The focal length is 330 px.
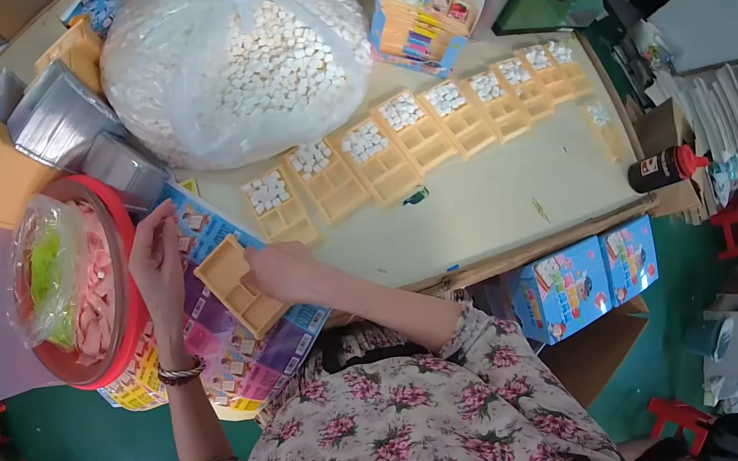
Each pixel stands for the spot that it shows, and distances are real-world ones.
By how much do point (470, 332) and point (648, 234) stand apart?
51.8cm

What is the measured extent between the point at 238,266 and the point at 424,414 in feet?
1.046

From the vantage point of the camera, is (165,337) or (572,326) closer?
(165,337)

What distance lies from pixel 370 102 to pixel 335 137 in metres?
0.091

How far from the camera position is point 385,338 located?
1.501 ft

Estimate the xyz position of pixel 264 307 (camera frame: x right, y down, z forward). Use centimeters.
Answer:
(-14.3, 10.4, 42.6)

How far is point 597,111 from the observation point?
540 millimetres

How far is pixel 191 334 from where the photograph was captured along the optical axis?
0.438m

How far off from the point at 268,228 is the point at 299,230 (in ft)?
0.157

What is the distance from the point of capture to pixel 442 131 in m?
0.510

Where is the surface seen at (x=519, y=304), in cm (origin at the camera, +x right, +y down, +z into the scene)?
(27.6, 13.4, 55.0)

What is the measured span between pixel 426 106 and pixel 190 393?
1.759 ft

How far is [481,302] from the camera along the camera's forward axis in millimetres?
752

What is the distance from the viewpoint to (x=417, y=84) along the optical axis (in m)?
0.531

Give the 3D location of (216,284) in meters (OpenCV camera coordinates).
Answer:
(-0.216, 0.075, 0.426)

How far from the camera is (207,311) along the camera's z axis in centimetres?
44.9

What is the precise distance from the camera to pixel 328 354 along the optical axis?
1.467ft

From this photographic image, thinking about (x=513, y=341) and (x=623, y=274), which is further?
(x=623, y=274)

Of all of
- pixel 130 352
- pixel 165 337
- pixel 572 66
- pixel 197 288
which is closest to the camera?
pixel 165 337

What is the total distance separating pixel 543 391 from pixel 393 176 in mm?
367

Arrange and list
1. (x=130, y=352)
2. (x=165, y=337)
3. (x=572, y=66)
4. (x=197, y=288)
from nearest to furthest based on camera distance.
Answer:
(x=165, y=337)
(x=130, y=352)
(x=197, y=288)
(x=572, y=66)

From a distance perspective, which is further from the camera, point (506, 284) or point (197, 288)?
point (506, 284)

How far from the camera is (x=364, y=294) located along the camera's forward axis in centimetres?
35.8
